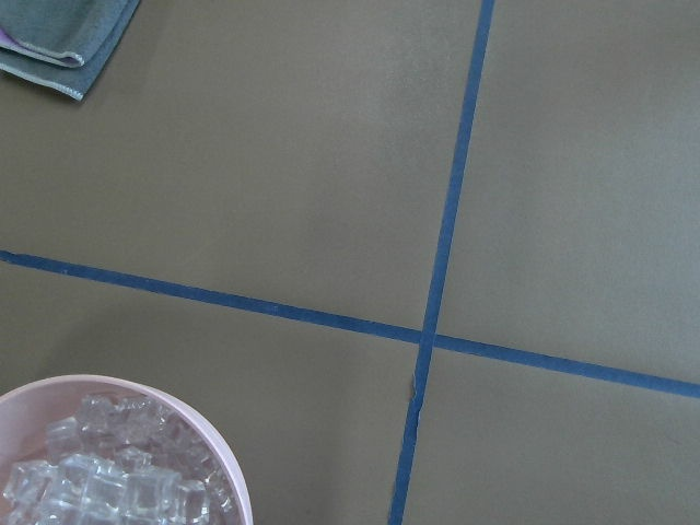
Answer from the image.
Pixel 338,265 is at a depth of 0.394 meters.
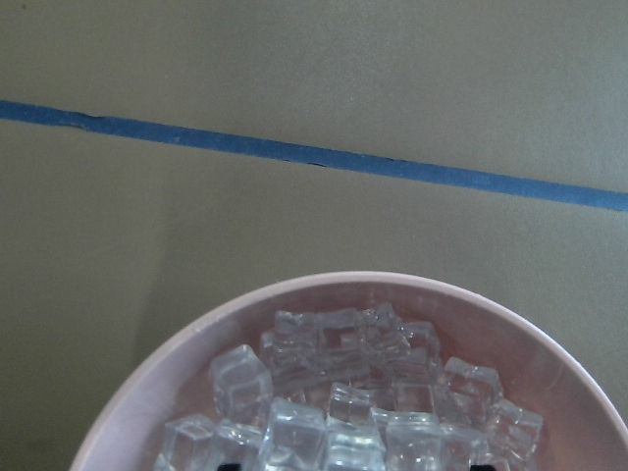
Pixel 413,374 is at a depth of 0.204 meters.
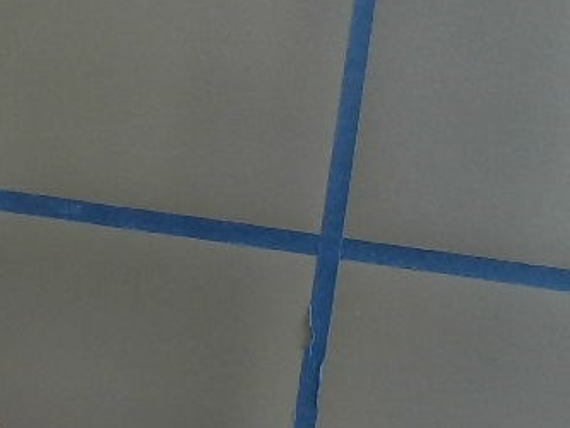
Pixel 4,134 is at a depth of 0.371 meters.
